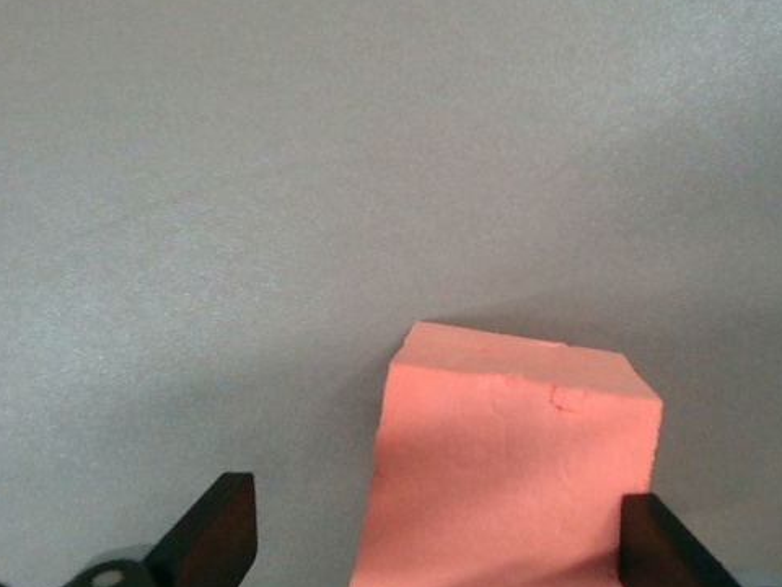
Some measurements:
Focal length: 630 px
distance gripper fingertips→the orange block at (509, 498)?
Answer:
I estimate 1.4 in.
